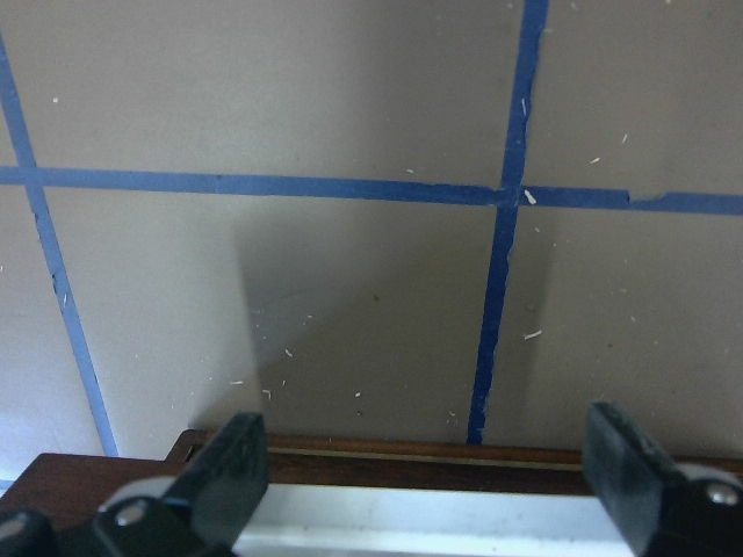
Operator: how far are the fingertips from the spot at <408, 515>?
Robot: 3.0 centimeters
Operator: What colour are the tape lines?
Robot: The tape lines are blue.
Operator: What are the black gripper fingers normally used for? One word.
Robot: Grasping
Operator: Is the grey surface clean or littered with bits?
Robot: Littered with small bits
